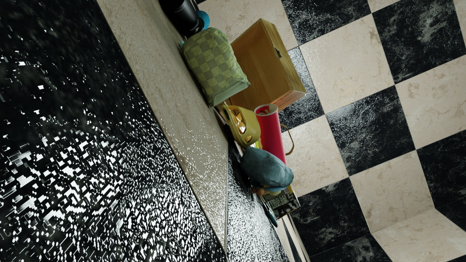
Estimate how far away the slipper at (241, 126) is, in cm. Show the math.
Opposite edges: (221, 104), (245, 149)
Actual span parallel to the image plane ≈ 14.3 cm
Span in the image = √((245 - 221)² + (149 - 104)²) = 51 px
Focal length ≈ 330 px
Distance from the camera = focal length × actual span / span in the image = 330 × 14.3 / 51 = 92.5 cm
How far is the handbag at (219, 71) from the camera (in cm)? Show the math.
Opposite edges: (197, 32), (231, 96)
Actual span parallel to the image plane ≈ 16.8 cm
Span in the image = √((231 - 197)² + (96 - 32)²) = 72 px
Distance from the camera = focal length × actual span / span in the image = 330 × 16.8 / 72 = 77.0 cm
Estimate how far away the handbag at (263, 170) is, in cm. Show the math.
Opposite edges: (245, 149), (286, 187)
Actual span parallel to the image plane ≈ 15.6 cm
Span in the image = √((286 - 245)² + (187 - 149)²) = 56 px
Distance from the camera = focal length × actual span / span in the image = 330 × 15.6 / 56 = 91.9 cm
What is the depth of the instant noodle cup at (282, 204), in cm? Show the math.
Opposite edges: (266, 204), (294, 191)
Actual span parallel to the image plane ≈ 12.1 cm
Span in the image = √((294 - 266)² + (204 - 191)²) = 31 px
Distance from the camera = focal length × actual span / span in the image = 330 × 12.1 / 31 = 128.8 cm
